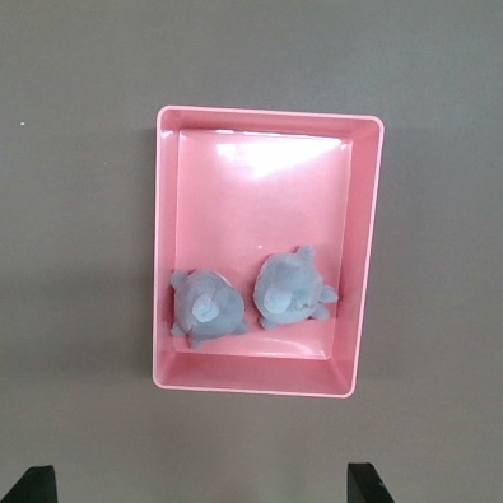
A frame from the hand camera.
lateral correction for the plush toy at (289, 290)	right
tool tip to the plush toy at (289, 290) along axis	42.8 centimetres
